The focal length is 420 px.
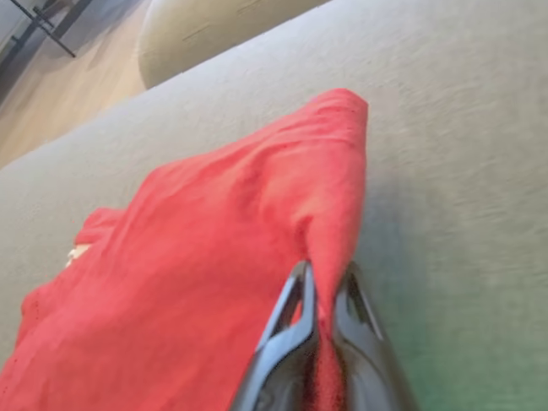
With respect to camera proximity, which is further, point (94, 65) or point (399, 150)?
point (94, 65)

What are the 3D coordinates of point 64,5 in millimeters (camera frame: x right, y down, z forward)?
(-1234, -1187, 2583)

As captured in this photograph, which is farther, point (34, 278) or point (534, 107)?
point (34, 278)

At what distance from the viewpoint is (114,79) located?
5.272 ft

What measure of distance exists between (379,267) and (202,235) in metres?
0.077

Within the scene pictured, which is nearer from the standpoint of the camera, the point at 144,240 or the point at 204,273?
the point at 204,273

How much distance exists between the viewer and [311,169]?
13.0 centimetres

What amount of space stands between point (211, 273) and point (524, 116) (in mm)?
151

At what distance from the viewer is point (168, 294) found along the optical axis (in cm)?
14.8

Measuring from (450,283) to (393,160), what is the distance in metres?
0.070

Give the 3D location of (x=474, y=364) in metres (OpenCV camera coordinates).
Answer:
(0.070, 0.056, 0.141)

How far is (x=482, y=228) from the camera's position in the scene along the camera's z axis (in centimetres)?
16.2

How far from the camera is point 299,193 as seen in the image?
0.415 feet

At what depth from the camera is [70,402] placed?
154 mm

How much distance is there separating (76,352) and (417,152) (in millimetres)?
166

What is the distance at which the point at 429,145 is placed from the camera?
0.197 m

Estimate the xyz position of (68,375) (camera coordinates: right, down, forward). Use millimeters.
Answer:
(-73, 61, 158)

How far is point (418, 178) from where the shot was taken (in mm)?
190

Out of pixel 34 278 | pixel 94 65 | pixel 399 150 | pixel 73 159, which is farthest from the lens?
pixel 94 65

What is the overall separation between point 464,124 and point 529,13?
79 millimetres

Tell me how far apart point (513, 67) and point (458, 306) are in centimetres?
12.4

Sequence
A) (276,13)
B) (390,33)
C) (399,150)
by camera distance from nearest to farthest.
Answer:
1. (399,150)
2. (390,33)
3. (276,13)

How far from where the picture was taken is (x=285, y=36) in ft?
1.112
